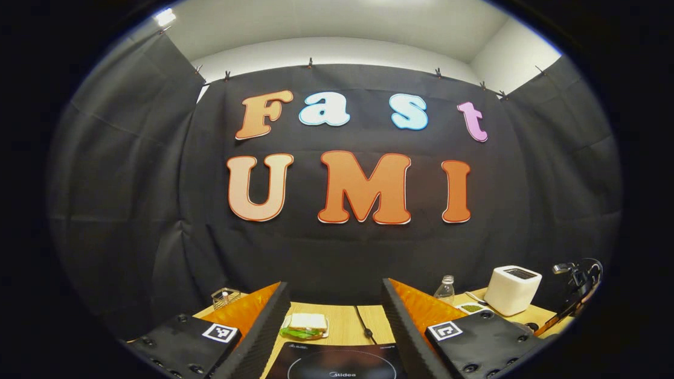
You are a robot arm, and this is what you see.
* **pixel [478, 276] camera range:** 638 millimetres
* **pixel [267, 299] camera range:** 106 millimetres
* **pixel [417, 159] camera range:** 723 millimetres
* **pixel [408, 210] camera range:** 702 millimetres
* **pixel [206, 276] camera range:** 653 millimetres
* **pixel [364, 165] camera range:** 728 millimetres
